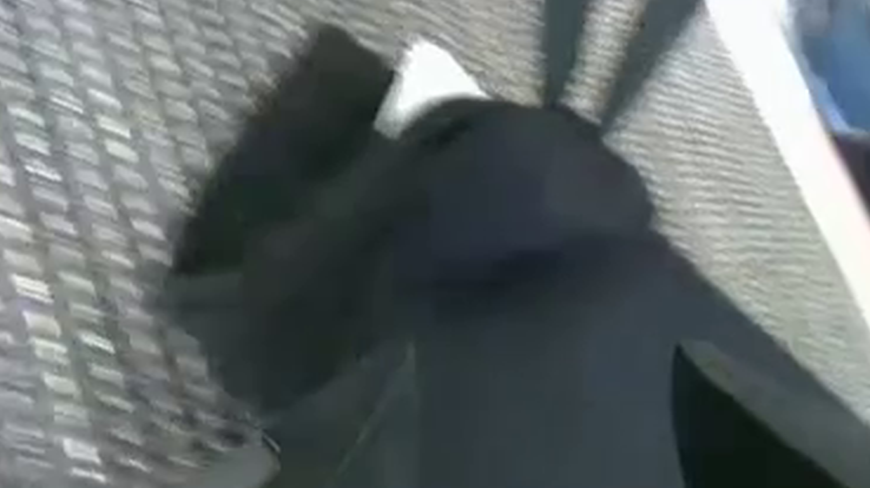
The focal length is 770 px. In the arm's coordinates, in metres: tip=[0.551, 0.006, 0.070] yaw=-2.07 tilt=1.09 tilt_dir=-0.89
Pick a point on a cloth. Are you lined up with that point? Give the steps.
Cloth: at (517, 279)
Spot straight below the gripper: (361, 469)
Gap right in the picture ≈ 0.032 m
Gap up in the picture ≈ 0.049 m
Picture right, in the arm's axes = (cos(yaw), sin(yaw)) = (cos(-2.07), sin(-2.07)) = (-0.479, -0.878)
Picture up, in the arm's axes = (-sin(yaw), cos(yaw)) = (0.878, -0.479)
Move = gap right × picture right + gap up × picture up = 0.032 × (-0.479, -0.878) + 0.049 × (0.878, -0.479) = (0.028, -0.052) m
New position = tip + move = (0.551, 0.006) + (0.028, -0.052) = (0.579, -0.046) m
Distance to move = √(0.028² + (-0.052)²) = 0.059 m
Lined up (within 0.02 m)? 0.059 ≥ 0.02, so no
